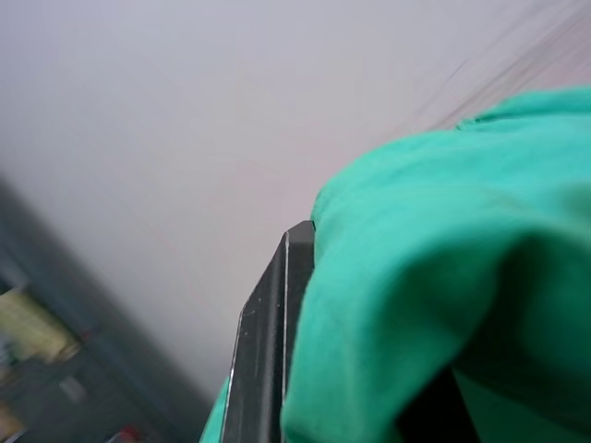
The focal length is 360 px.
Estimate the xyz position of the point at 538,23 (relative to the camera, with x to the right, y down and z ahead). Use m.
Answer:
(0.362, -0.291, 0.536)

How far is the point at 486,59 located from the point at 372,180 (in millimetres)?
625

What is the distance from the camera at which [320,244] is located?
0.075 m

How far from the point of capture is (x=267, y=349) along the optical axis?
6.2cm

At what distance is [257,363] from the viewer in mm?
62

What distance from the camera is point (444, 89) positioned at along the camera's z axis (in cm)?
60.2

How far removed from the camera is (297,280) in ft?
0.229

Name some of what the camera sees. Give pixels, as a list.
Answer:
- shorts [443,305]

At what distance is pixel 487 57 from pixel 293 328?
65.3cm

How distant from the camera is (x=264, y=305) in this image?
2.71 inches

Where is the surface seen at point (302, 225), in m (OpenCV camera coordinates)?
(0.002, 0.002, 0.089)

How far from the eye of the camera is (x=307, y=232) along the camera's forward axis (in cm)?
8.4

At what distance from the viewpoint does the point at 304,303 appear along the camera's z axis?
65 mm
